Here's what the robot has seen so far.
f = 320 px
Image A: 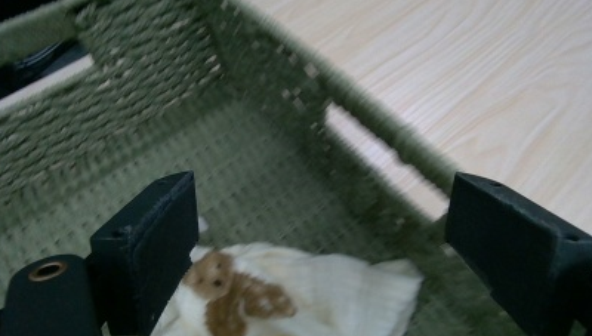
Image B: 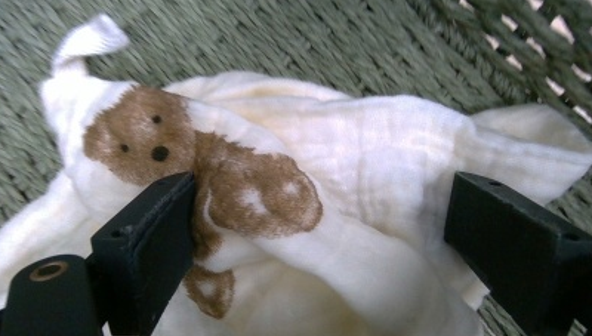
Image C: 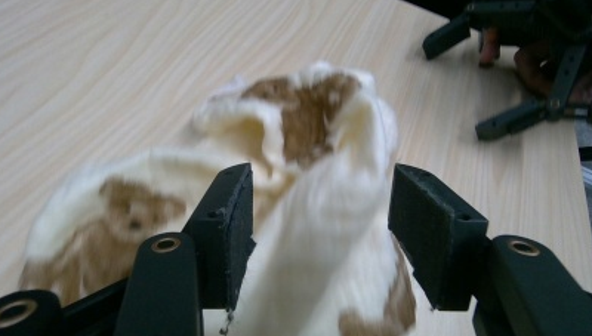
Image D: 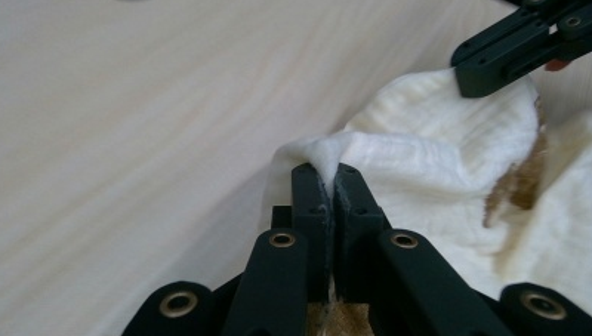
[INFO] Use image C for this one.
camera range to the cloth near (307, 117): 20 centimeters
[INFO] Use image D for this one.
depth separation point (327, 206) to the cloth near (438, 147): 8 centimeters
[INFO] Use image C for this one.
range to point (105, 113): 20 centimeters
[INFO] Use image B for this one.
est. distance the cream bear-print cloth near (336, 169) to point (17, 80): 13 centimeters
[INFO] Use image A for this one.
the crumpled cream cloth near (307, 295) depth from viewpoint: 18 centimeters
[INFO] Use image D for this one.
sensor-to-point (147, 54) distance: 23 centimeters
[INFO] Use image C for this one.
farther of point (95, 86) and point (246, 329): Point (95, 86)
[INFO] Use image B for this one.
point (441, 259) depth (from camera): 9 centimeters
